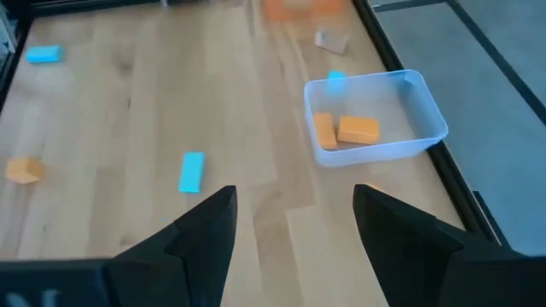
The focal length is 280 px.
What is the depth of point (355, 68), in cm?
53.4
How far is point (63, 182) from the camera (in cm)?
43.5
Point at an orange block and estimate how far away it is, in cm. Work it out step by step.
Position in the image: (359, 128)
Endpoints: (338, 128), (378, 132)
Span in pixels = sqrt((378 - 338)^2 + (132 - 128)^2) = 40 px
Physical span: about 6.2 cm
Depth = focal length * physical span / span in pixels = 280 * 6.2 / 40 = 43.4 cm
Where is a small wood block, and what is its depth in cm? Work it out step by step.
Position in the image: (330, 41)
Endpoints: (314, 36), (346, 45)
Span in pixels = sqrt((346 - 314)^2 + (45 - 36)^2) = 33 px
Physical span: about 6.6 cm
Depth = focal length * physical span / span in pixels = 280 * 6.6 / 33 = 56.0 cm
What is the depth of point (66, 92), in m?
0.517
